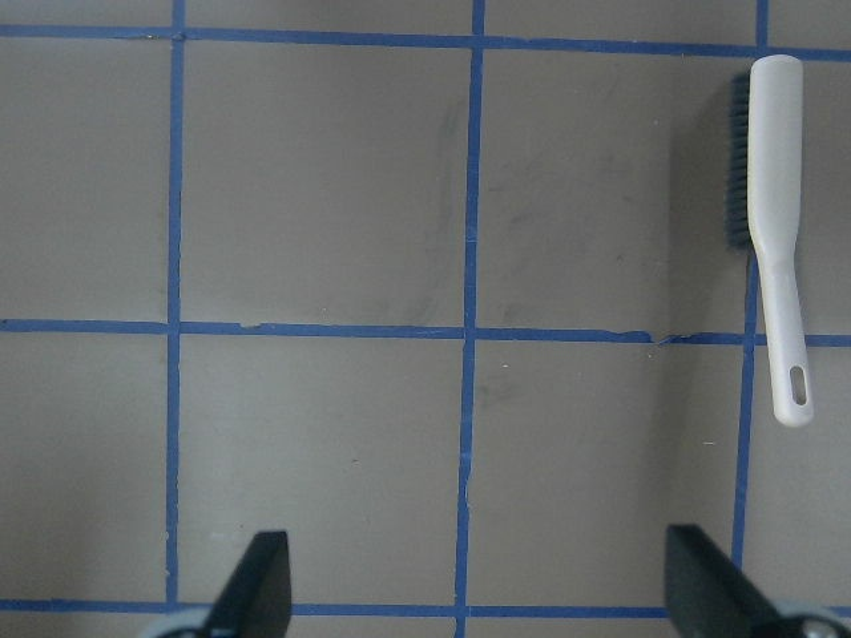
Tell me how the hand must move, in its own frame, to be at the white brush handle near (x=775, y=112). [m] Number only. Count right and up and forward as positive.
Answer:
0.242, 0.180, 0.317
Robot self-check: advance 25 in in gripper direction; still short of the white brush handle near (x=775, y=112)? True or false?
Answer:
false
